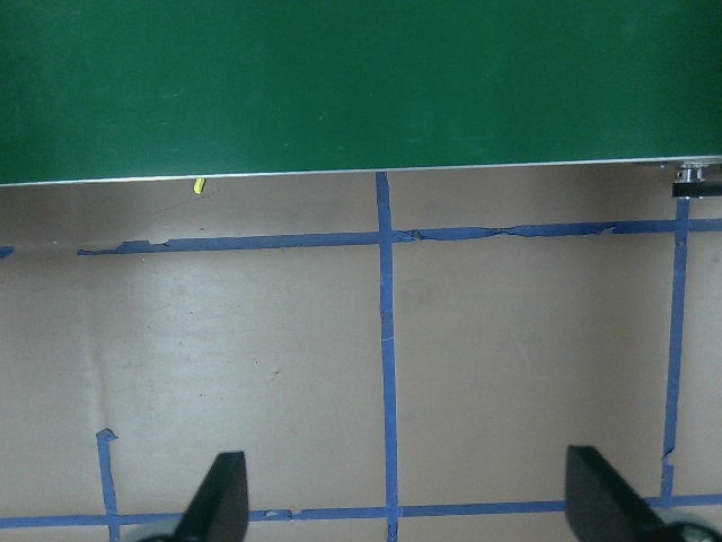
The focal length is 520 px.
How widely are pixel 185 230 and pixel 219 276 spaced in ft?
0.149

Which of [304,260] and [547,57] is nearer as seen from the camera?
[547,57]

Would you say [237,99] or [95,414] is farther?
[95,414]

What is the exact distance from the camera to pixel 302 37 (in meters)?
0.336

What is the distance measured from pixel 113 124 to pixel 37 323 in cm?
20.0

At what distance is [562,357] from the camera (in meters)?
0.441

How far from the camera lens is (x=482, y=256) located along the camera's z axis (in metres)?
0.428

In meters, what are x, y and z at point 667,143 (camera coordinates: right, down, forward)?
(0.199, -0.083, 0.343)

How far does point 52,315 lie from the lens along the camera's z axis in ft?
1.424

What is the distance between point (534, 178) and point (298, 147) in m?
0.195

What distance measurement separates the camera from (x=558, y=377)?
443 mm

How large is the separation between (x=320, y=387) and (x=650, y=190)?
31.5cm

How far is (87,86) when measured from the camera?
0.339 m

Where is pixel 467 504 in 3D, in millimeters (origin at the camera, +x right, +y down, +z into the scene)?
(90, 206, 460)

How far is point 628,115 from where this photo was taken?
34.2cm

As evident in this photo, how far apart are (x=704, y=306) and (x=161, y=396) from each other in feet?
1.521

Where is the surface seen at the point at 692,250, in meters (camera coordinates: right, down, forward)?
(0.268, -0.017, 0.428)

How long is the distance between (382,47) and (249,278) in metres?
0.206

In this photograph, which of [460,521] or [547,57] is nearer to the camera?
[547,57]

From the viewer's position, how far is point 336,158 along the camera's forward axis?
0.343 m

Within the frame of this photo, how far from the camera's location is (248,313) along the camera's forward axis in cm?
43.4
